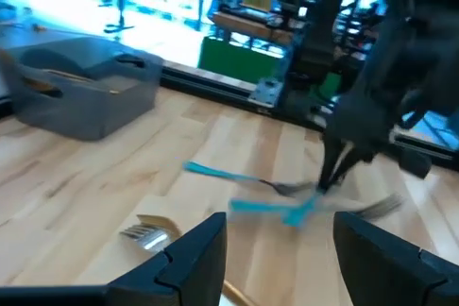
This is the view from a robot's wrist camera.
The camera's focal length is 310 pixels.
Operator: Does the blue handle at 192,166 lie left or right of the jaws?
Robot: left
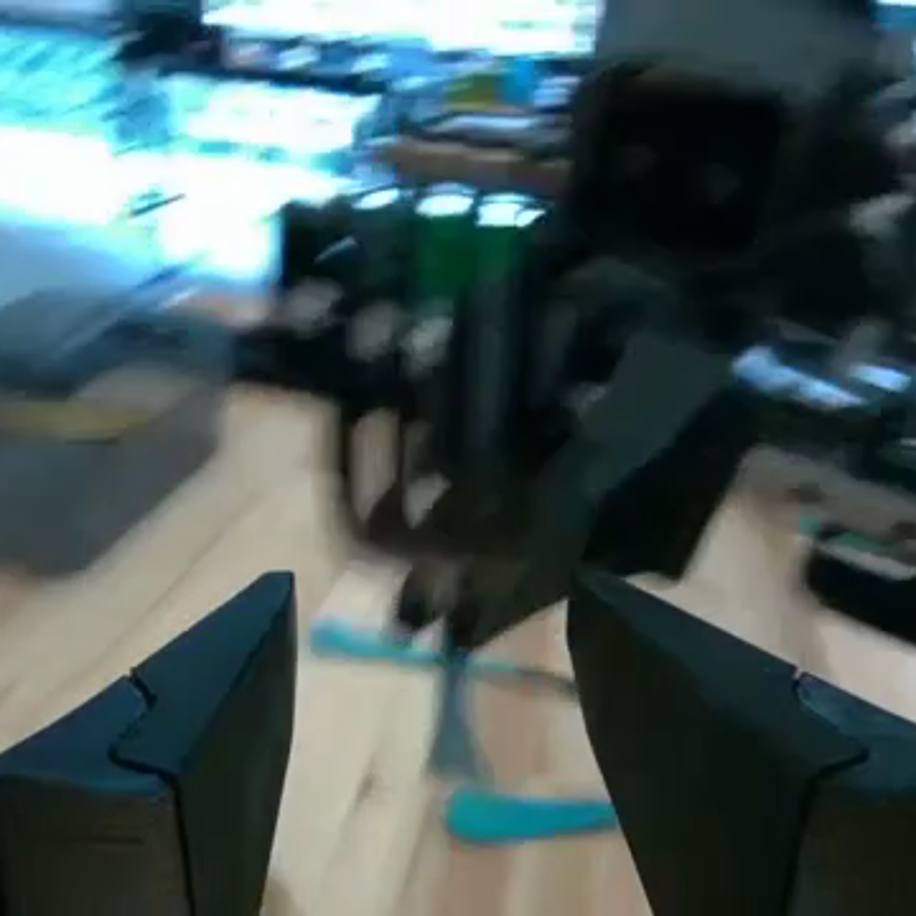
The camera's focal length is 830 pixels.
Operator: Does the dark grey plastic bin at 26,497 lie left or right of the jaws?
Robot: left
